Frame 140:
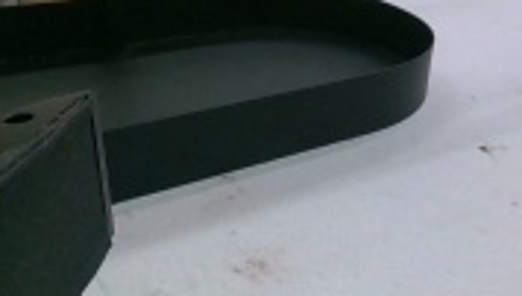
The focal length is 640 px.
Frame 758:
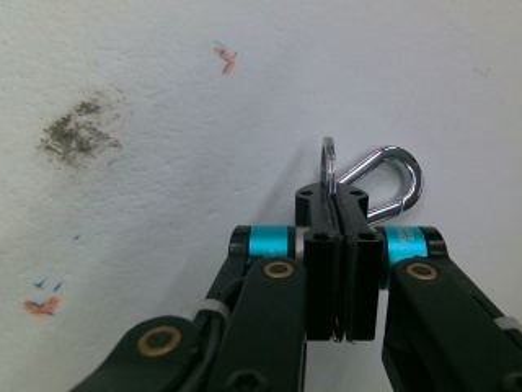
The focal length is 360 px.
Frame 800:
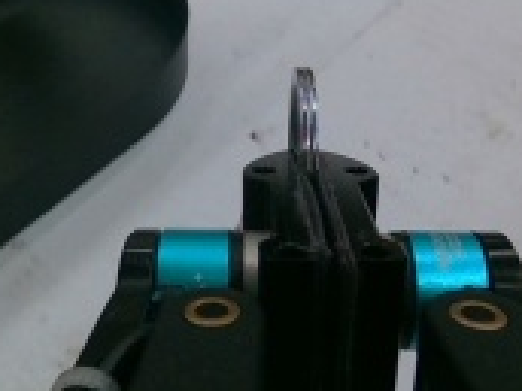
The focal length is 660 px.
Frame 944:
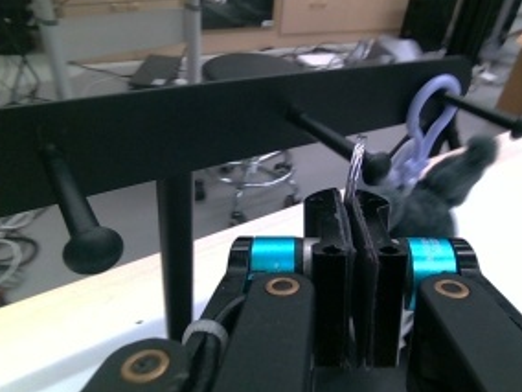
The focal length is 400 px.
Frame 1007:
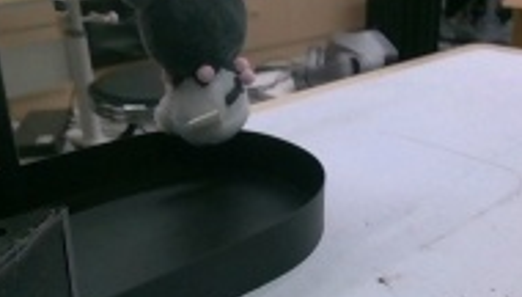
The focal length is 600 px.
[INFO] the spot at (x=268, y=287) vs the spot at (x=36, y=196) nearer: spot at (x=268, y=287)
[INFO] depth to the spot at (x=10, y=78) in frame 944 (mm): 2073
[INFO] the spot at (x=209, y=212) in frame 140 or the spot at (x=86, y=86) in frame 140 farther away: spot at (x=86, y=86) in frame 140
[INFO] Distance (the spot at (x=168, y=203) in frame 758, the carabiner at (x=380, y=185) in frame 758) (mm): 75
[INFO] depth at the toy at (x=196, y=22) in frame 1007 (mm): 340
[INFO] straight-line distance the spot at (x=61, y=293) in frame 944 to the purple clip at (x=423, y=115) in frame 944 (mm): 285
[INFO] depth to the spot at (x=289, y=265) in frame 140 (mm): 211
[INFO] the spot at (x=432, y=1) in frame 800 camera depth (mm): 380
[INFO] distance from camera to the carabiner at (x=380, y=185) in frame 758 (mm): 127
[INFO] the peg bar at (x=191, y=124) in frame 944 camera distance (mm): 109
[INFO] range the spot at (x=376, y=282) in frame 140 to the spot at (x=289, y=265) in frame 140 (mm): 29
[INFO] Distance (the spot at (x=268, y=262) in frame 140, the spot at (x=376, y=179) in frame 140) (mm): 66
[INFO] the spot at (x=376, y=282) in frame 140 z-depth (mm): 203
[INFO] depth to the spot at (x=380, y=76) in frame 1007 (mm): 648
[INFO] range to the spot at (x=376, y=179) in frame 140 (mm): 255
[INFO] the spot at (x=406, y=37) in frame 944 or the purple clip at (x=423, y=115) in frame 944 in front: purple clip at (x=423, y=115) in frame 944
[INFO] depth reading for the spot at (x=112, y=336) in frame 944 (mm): 278
